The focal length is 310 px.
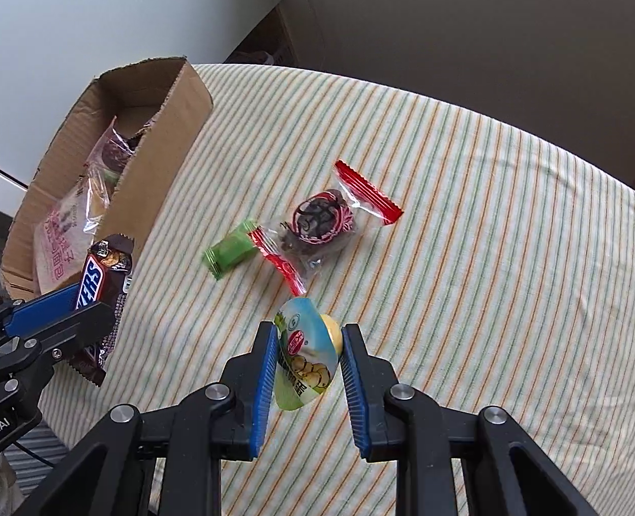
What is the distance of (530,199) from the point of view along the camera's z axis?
0.569ft

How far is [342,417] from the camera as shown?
15.3 centimetres

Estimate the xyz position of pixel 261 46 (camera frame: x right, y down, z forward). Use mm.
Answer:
(-132, -514, 619)

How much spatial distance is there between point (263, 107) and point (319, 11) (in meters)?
0.449

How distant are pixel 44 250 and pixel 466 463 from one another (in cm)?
30.5

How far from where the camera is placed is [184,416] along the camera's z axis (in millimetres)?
64

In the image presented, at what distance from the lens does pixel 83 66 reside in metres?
0.243

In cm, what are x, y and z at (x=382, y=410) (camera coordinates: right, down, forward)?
(1.7, 4.0, 7.4)

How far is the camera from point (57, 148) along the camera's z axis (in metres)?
0.230

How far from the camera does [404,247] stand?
18.1 centimetres

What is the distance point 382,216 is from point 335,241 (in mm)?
32

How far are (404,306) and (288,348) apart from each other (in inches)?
3.49

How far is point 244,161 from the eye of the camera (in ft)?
0.747

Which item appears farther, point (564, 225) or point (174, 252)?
point (174, 252)

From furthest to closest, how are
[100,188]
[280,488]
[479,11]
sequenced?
1. [479,11]
2. [100,188]
3. [280,488]

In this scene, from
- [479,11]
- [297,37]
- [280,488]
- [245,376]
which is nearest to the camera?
[245,376]

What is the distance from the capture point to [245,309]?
0.609ft

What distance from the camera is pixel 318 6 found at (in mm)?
478

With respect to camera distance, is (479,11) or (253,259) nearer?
(253,259)

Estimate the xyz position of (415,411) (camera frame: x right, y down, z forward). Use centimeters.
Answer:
(2.5, 3.9, 6.9)

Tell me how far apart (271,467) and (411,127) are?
0.804 ft

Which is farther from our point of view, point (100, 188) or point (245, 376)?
point (100, 188)

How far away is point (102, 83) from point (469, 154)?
378mm
